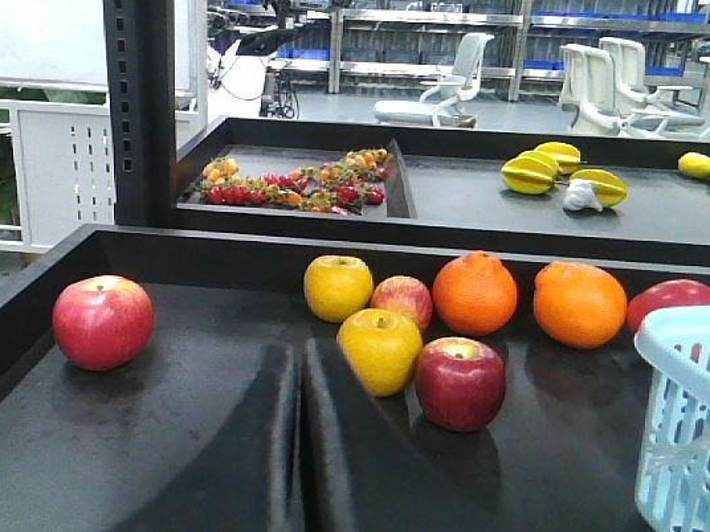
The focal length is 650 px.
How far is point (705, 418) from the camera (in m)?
0.412
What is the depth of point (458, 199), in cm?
126.7
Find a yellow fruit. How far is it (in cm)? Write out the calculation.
Pixel: (382, 343)
Edge pixels: (362, 312), (407, 383)
Size in the image = √((407 - 362)² + (383 - 312)²) = 84 px
Real size ≈ 7.9 cm
Depth = focal length · real size / size in the image = 650 · 7.9 / 84 = 61.1 cm
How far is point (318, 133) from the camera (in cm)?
160.3
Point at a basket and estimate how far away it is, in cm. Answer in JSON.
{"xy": [688, 478], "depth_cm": 42.5}
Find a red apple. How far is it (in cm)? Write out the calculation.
Pixel: (101, 312)
Edge pixels: (89, 278), (118, 364)
Size in the image = √((118 - 89)² + (364 - 278)²) = 91 px
Real size ≈ 9.0 cm
Depth = focal length · real size / size in the image = 650 · 9.0 / 91 = 64.3 cm
